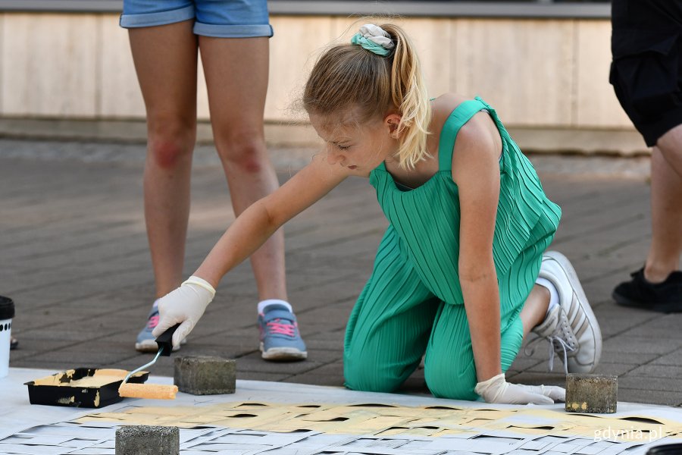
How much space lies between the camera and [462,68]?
59.3ft

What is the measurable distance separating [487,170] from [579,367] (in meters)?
1.10

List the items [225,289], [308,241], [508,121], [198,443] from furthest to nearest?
[508,121] → [308,241] → [225,289] → [198,443]

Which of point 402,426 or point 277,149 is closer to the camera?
point 402,426

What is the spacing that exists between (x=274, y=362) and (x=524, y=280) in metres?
0.87

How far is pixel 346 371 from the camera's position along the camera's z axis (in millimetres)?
6211

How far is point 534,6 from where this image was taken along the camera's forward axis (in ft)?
58.2

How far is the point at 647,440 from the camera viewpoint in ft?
16.1

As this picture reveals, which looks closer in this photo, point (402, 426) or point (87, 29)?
point (402, 426)

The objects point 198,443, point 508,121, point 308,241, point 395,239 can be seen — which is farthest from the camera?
point 508,121

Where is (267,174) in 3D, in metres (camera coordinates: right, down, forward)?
(-0.22, -0.16, 7.20)

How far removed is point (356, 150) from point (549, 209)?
3.80 feet

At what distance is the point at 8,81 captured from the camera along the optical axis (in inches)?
757

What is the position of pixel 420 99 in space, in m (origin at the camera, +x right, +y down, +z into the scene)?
(0.18, -0.29, 5.36)

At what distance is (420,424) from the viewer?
5199 millimetres

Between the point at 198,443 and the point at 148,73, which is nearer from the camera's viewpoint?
the point at 198,443

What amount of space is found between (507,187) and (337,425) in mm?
1099

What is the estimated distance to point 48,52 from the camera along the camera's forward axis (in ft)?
62.8

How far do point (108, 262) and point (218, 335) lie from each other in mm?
2710

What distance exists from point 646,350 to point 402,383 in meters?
1.01

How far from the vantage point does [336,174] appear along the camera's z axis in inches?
229

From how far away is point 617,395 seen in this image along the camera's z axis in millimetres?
5996

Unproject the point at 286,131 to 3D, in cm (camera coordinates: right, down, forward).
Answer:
(-42, -75, 1873)
